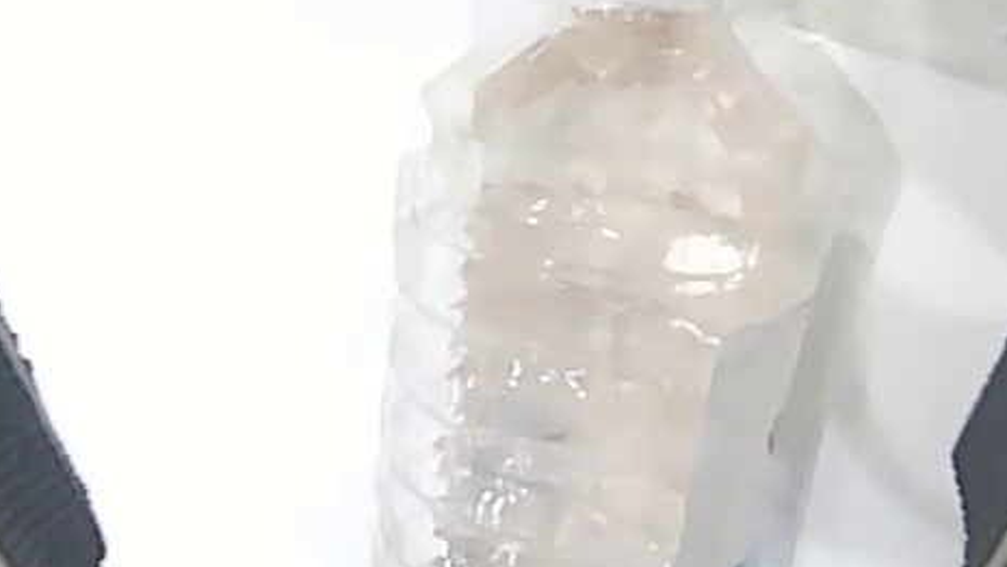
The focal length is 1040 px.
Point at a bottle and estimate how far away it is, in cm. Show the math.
Position in the image: (609, 249)
Edges: (396, 333), (792, 374)
Size in the image = sqrt((792 - 396)^2 + (374 - 333)^2) = 398 px
True size: about 7.2 cm
Distance = focal length * true size / size in the image = 1040 * 7.2 / 398 = 18.8 cm
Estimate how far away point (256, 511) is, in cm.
25.7
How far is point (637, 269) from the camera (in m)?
0.18
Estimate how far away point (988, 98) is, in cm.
16.0
